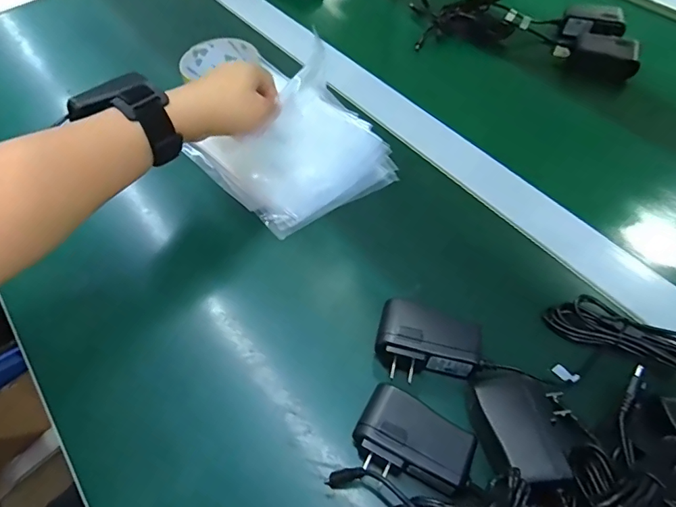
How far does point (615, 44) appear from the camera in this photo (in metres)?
0.573

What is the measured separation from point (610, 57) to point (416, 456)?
0.541 meters

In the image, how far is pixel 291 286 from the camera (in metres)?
0.618

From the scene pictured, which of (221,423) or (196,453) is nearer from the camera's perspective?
(196,453)

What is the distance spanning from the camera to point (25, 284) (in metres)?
0.364

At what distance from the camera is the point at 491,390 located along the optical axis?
314 millimetres

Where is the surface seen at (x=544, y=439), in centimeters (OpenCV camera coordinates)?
(12.8, 11.6, 29.4)

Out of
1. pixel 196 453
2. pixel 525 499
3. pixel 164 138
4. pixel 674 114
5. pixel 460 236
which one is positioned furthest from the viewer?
pixel 674 114

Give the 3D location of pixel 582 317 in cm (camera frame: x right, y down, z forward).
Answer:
(18.6, 4.9, 36.2)

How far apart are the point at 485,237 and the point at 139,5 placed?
644mm

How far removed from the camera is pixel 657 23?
693 millimetres

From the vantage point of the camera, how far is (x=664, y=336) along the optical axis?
348 mm

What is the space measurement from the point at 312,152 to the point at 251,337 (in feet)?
0.874

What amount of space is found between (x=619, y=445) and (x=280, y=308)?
403 mm

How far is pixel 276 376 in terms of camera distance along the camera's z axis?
593 millimetres

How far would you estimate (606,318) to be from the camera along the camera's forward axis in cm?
35.9

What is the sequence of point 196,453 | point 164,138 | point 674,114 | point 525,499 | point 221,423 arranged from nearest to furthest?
point 525,499
point 164,138
point 196,453
point 221,423
point 674,114

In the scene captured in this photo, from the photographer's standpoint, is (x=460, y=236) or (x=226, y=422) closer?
(x=226, y=422)

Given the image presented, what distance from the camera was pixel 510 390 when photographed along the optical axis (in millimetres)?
316

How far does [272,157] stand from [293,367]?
284 mm

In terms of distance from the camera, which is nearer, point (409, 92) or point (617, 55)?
point (617, 55)

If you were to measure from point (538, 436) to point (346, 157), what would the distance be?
0.303m

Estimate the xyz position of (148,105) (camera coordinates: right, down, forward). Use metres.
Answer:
(-0.138, -0.107, 0.319)
